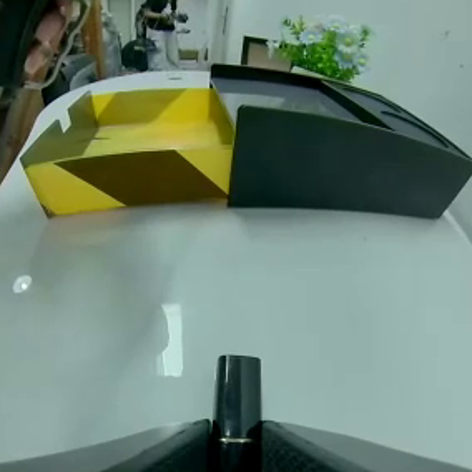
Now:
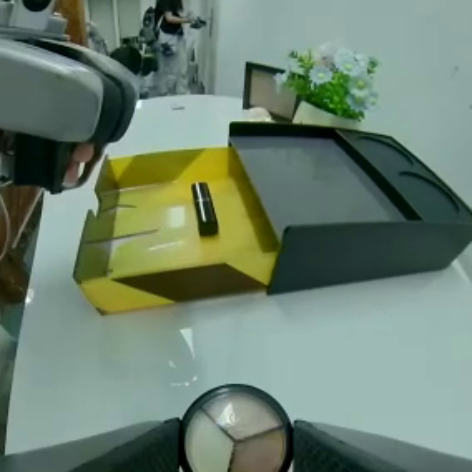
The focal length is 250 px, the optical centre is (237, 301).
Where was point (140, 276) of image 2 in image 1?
[85, 160]
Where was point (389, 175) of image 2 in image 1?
[371, 110]
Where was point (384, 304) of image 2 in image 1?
[365, 235]
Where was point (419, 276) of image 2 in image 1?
[407, 220]
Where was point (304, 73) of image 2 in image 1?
[297, 40]
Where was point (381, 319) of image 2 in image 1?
[361, 246]
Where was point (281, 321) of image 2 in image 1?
[240, 231]
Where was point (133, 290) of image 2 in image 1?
[80, 181]
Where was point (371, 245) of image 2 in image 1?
[344, 154]
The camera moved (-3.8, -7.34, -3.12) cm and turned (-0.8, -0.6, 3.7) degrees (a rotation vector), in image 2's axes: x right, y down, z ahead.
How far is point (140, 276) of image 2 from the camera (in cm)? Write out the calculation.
In image 1: (85, 160)
Lens distortion: too large to triangulate
Depth ≈ 17.7 cm
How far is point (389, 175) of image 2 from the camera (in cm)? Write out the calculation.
In image 1: (371, 110)
Lens distortion: too large to triangulate
Depth ≈ 24.0 cm
